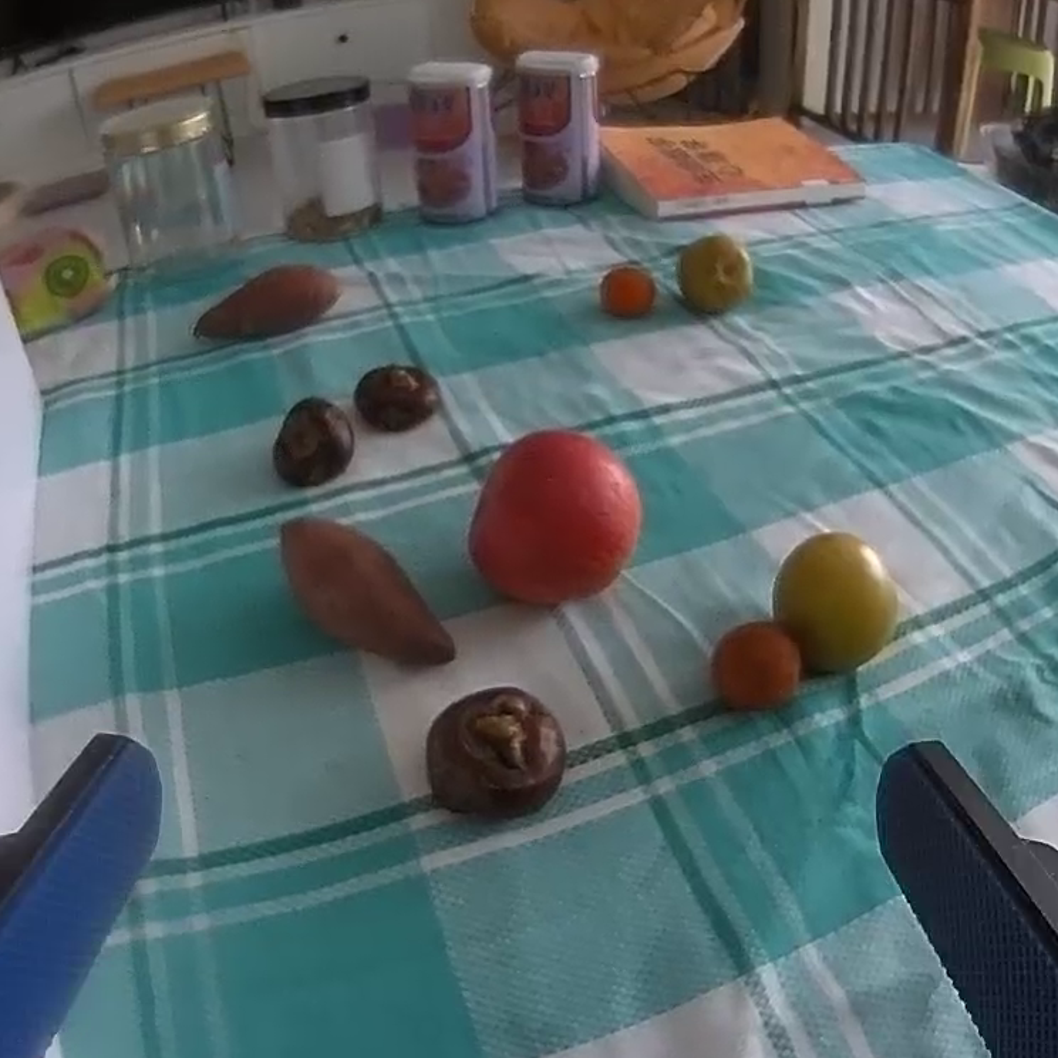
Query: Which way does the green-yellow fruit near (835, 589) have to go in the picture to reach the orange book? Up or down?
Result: Up
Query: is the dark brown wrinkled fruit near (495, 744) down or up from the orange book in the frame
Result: Down
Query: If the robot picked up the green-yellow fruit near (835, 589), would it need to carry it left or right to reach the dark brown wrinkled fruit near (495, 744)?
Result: Left
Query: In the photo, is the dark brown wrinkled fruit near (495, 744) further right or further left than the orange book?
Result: Left
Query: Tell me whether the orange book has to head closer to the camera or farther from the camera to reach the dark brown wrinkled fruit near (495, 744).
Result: Closer
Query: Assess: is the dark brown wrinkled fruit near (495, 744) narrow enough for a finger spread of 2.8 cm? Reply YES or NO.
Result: NO
